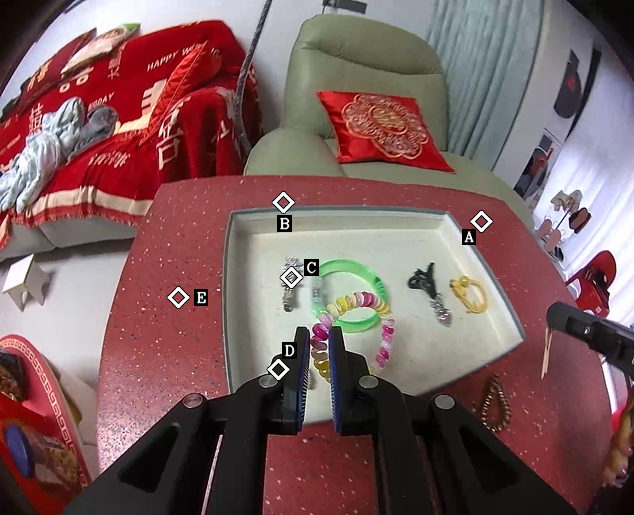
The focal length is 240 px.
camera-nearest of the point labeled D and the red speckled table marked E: The point labeled D.
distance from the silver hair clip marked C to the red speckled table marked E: 116 mm.
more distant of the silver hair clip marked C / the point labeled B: The point labeled B.
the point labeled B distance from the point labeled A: 362 mm.
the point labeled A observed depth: 387 mm.
